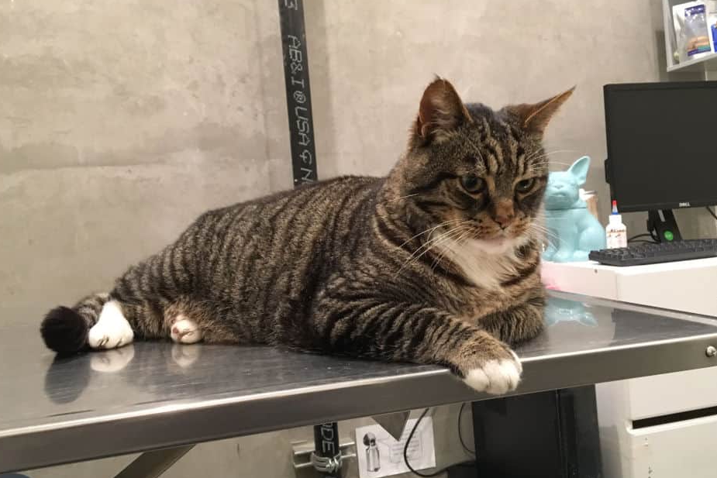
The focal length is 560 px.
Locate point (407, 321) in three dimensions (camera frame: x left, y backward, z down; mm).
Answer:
(-71, -812, 120)

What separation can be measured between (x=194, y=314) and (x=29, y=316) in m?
0.73

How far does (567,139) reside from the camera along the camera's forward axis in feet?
6.77

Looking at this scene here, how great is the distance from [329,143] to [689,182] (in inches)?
48.5

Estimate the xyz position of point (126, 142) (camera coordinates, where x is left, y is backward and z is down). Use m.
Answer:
(0.69, -1.67, -0.29)

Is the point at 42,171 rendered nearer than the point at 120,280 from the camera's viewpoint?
No

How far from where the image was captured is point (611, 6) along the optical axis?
6.83 feet

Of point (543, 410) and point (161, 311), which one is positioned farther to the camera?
point (543, 410)

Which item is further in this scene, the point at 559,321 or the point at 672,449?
the point at 672,449

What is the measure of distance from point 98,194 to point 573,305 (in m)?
1.34

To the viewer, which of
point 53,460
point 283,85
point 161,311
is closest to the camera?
point 53,460

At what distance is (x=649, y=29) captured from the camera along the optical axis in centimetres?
212

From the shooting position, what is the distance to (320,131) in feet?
5.97

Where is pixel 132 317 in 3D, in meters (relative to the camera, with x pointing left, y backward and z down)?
(0.47, -1.18, 0.16)

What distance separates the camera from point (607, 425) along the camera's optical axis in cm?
150

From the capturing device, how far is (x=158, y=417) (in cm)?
61

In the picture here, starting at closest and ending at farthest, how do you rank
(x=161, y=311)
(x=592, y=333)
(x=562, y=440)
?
(x=592, y=333)
(x=161, y=311)
(x=562, y=440)

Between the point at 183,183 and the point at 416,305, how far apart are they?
3.61 feet

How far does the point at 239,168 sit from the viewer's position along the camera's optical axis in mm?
1759

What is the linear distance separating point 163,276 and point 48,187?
0.63m

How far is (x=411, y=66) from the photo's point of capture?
190 cm

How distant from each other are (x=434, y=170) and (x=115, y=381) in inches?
22.6

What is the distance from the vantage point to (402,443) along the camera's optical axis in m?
1.85
